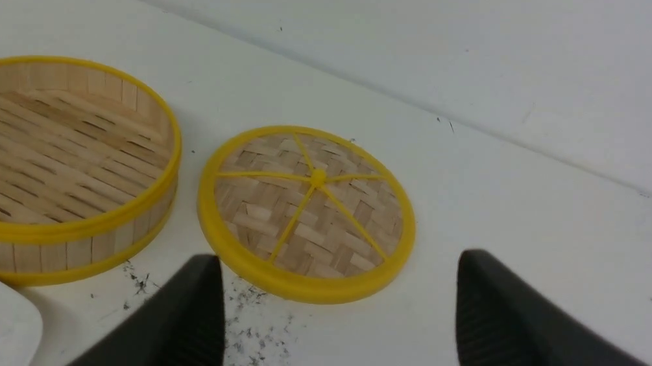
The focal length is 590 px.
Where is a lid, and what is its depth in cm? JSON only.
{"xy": [307, 219], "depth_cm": 54.7}
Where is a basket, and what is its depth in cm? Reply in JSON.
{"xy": [36, 141], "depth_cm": 53.5}
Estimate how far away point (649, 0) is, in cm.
64.3
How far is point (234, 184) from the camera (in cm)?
56.7
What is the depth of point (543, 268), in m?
0.619
